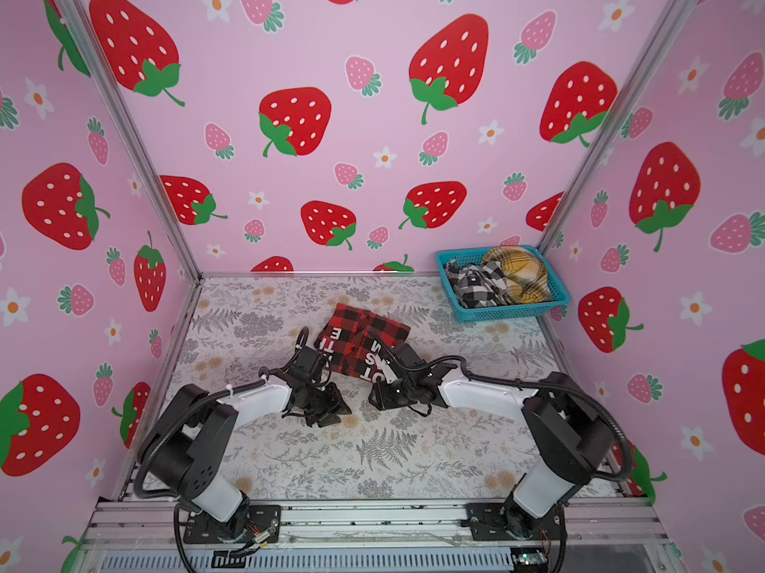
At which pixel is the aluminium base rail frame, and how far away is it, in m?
(609, 535), 0.743 m
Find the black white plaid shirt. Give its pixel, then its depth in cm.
(482, 284), 107.2 cm
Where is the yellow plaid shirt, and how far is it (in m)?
(524, 277), 1.084 m
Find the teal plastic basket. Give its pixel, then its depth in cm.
(559, 297), 106.3 cm
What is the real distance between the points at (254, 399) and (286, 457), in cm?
34.8
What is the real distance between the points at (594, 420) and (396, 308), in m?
0.696
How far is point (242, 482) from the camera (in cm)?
81.4
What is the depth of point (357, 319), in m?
1.037
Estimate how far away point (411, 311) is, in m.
1.132
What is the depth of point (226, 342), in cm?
106.0
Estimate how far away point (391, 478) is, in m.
0.817
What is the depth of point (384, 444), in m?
0.867
